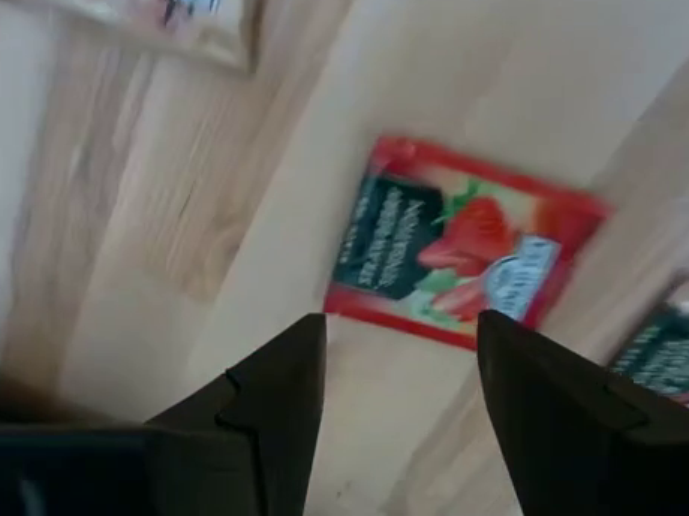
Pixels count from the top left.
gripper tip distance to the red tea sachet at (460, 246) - 59 mm.
